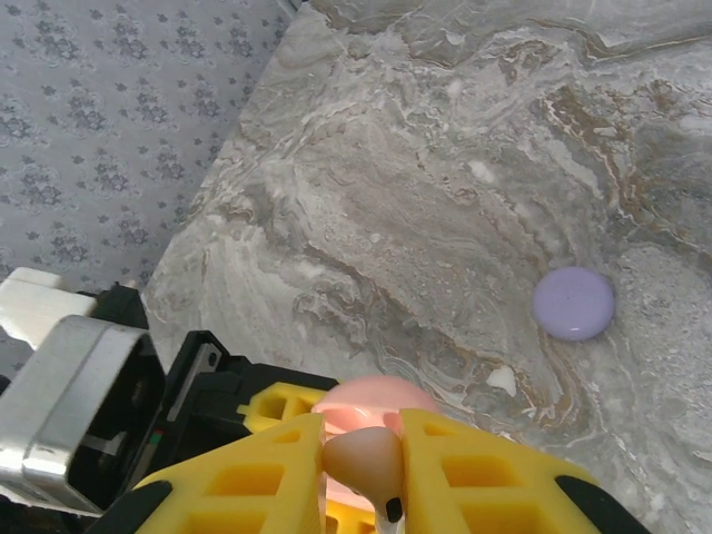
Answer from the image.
Q1. How far into the scene is the spot at pixel column 325, row 329, counting from the camera, in inches? Just the number.
A1. 16.2

Q2. Which has more distance from the camera: the spot at pixel column 359, row 374 or the spot at pixel column 308, row 157?
A2. spot at pixel column 308, row 157

Q3. Between the spot at pixel column 67, row 38 and the spot at pixel column 359, row 374, how far is it, in inches? Just the number.
A3. 21.8

Q4. Based on this photo, what's the distance between the spot at pixel column 171, row 488 and the spot at pixel column 325, row 329, in inches? Just the number.
A4. 13.8

